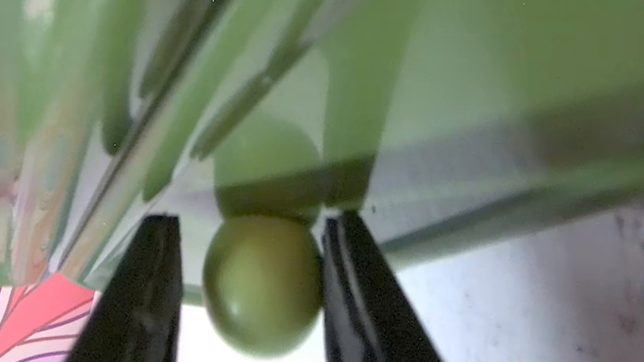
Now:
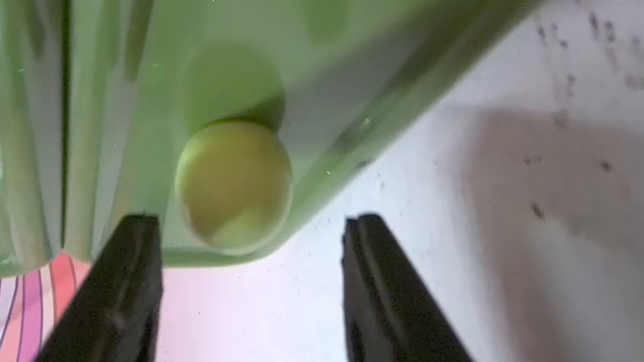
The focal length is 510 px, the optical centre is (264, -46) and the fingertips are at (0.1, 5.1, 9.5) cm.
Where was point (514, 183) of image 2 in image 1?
out of view
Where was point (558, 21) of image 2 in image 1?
[643, 221]
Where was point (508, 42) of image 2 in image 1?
[588, 219]
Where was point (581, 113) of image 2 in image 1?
out of view
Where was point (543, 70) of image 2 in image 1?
[616, 263]
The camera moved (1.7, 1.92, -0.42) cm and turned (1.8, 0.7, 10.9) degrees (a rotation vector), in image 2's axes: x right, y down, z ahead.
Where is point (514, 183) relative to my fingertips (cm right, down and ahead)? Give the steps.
Match in image 1: out of view, so can't triangulate
Depth by eye ≈ 8.9 cm
Right of the camera ≈ 4.4 cm
Down from the camera ≈ 3.7 cm
From the fingertips = (right, down, depth) - fingertips = (4.4, 3.7, 8.9) - (0.1, 5.1, 9.5) = (4.3, -1.4, -0.6) cm
If I closed now, would that point be between the fingertips? maybe
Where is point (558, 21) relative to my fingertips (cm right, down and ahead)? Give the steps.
Match in image 1: (643, 221)
Lens distortion: small, but non-square pixels can throw off triangulation
Depth by eye ≈ 8.4 cm
Right of the camera = (x - centre x) * depth / focal length = (558 - 264) * 8.4 / 510 = 4.8 cm
Down from the camera = (y - centre y) * depth / focal length = (21 - (-46)) * 8.4 / 510 = 1.1 cm
From the fingertips = (right, down, depth) - fingertips = (4.8, 1.1, 8.4) - (0.1, 5.1, 9.5) = (4.7, -4.0, -1.1) cm
If I closed now, would that point be between the fingertips? no
